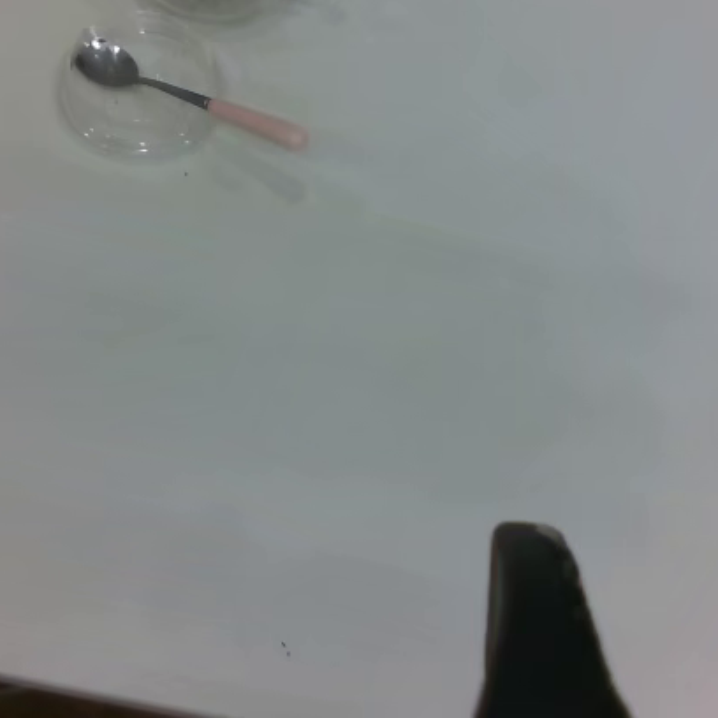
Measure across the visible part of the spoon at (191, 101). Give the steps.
Real size: about 12.9 cm
Opposite edges: (78, 50), (297, 150)
Size in the image = sqrt((297 - 78)^2 + (150 - 50)^2) = 241 px
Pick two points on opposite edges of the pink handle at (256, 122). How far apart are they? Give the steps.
Real size: about 5.6 cm
Opposite edges: (210, 104), (307, 142)
Size in the image = sqrt((307 - 210)^2 + (142 - 104)^2) = 104 px
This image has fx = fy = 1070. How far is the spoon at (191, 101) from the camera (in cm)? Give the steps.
Depth = focal length * real size / size in the image = 1070 * 12.9 / 241 = 57.3 cm
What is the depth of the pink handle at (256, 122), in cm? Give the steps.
Depth = focal length * real size / size in the image = 1070 * 5.6 / 104 = 57.6 cm
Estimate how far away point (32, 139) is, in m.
0.549
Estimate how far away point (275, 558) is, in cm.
46.1
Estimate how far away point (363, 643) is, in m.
0.448
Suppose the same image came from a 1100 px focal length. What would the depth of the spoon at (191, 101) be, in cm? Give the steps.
Depth = focal length * real size / size in the image = 1100 * 12.9 / 241 = 58.9 cm
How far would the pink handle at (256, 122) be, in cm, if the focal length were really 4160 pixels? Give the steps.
Depth = focal length * real size / size in the image = 4160 * 5.6 / 104 = 224.0 cm
